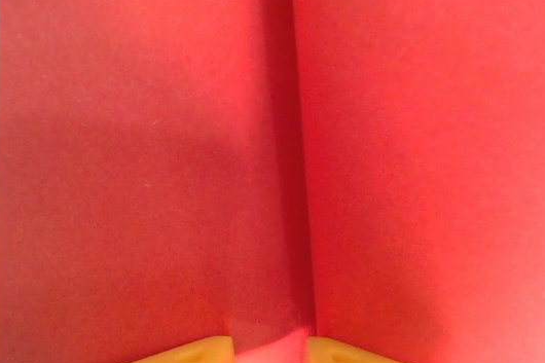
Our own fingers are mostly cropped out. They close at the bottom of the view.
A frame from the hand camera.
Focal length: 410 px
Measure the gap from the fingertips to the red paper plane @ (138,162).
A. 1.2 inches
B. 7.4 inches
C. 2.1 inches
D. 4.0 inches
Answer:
C
